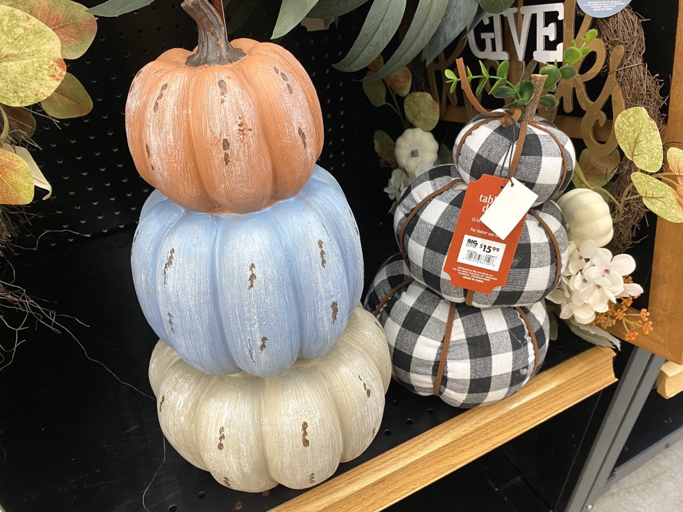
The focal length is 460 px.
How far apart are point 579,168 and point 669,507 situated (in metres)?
0.92

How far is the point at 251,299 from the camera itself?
1.27 ft

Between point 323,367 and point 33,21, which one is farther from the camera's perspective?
point 323,367

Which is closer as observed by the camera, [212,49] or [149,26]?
[212,49]

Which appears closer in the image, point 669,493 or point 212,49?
point 212,49

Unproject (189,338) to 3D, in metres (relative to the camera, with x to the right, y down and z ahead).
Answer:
(-0.14, 0.07, 0.41)

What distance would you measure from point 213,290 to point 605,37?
1.76 ft

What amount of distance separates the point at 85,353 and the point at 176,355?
0.24 metres

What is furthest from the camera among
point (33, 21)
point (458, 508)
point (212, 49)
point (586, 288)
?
point (458, 508)

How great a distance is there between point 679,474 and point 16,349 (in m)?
1.43

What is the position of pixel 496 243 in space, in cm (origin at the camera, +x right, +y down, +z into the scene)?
(18, -1, 53)

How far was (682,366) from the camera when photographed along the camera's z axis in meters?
0.78

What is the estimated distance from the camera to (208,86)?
1.14 ft

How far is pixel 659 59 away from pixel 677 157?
0.39ft

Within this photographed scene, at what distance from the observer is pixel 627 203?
1.99 ft

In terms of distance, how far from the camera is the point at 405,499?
1.02 m

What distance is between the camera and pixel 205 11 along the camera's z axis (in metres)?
0.36

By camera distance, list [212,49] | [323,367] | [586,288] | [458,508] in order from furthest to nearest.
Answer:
[458,508], [586,288], [323,367], [212,49]

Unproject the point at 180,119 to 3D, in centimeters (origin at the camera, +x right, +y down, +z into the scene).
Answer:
(-12, -10, 35)

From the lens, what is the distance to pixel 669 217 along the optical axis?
0.50 meters

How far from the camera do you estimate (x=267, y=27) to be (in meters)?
0.71

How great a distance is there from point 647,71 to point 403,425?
20.3 inches

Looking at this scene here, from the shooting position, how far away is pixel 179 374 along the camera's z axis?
496mm
